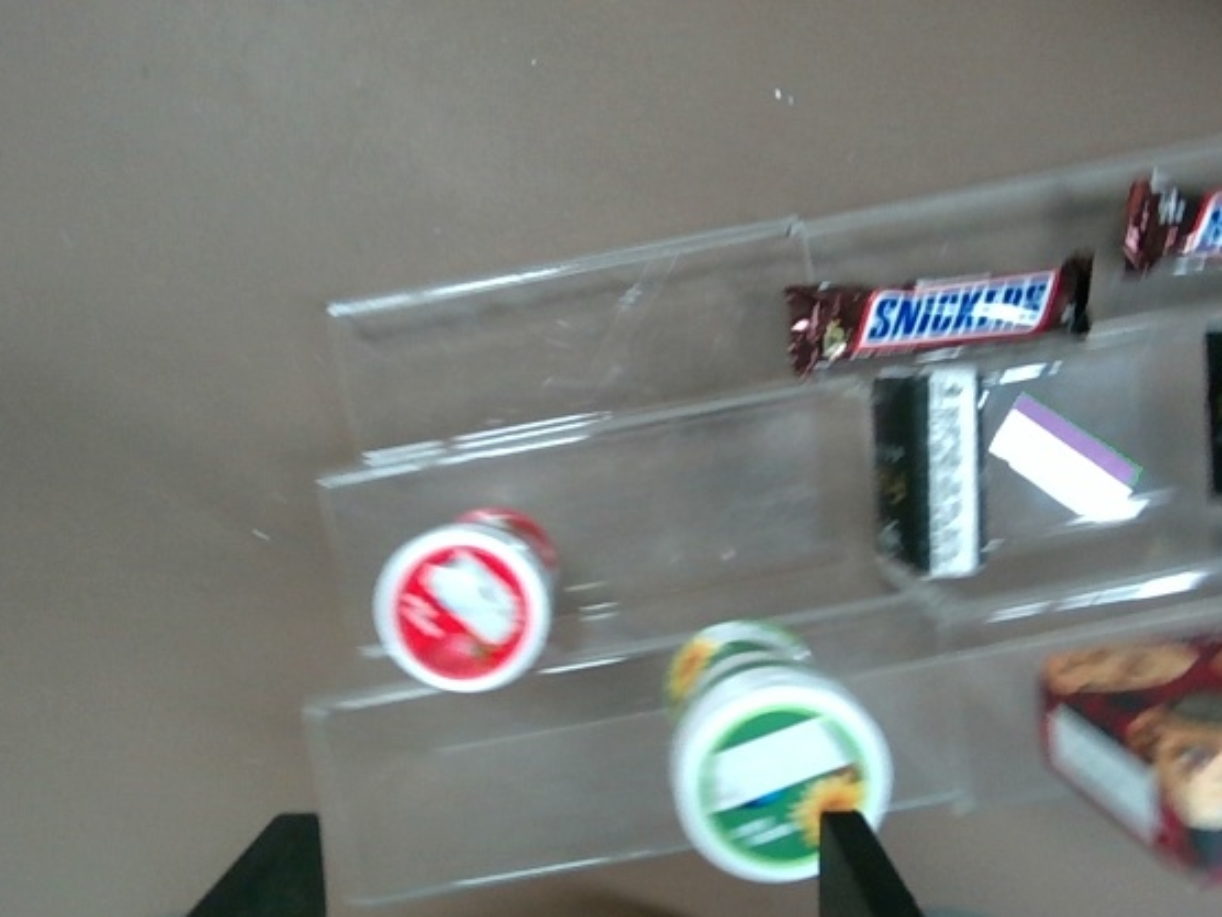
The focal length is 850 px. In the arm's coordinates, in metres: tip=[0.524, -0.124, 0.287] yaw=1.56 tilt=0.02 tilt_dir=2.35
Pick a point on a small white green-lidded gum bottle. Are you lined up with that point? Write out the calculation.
Small white green-lidded gum bottle: at (774, 759)
Where the gripper would land: (603, 568)
Offset right in the picture ≈ 0.049 m
Offset up in the picture ≈ -0.016 m
Picture right, in the arm's axes = (cos(yaw), sin(yaw)) = (cos(1.56), sin(1.56)) = (0.011, 1.000)
Picture up, in the arm's axes = (-sin(yaw), cos(yaw)) = (-1.000, 0.011)
Move = offset right * picture right + offset up * picture up = 0.049 * (0.011, 1.000) + (-0.016) * (-1.000, 0.011) = (0.017, 0.049) m
Goal = tip + move = (0.524, -0.124) + (0.017, 0.049) = (0.541, -0.075) m
Length of the move = sqrt(0.017^2 + 0.049^2) = 0.052 m
Lined up (within 0.02 m)? 0.052 >= 0.02, so no
